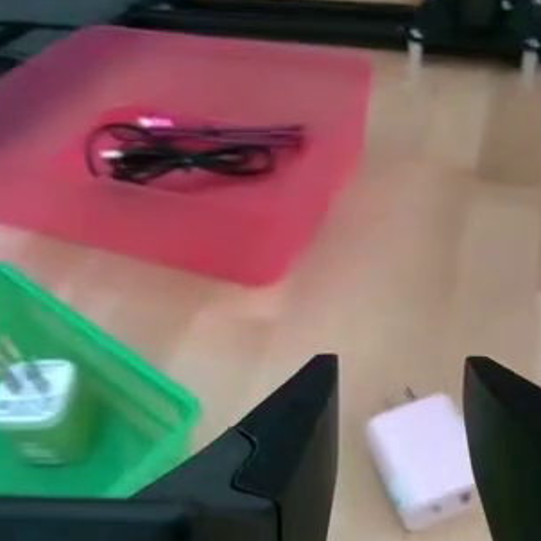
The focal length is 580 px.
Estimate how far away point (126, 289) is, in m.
0.351
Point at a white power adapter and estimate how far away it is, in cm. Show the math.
Pixel: (418, 437)
Edge pixels: (404, 406), (449, 517)
Span in pixels = √((449 − 404)² + (517 − 406)²) = 120 px
Actual span ≈ 4.9 cm
Depth = focal length × actual span ÷ span in pixels = 580 × 4.9 ÷ 120 = 23.7 cm
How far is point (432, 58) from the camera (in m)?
0.563
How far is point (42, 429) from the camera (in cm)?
24.4
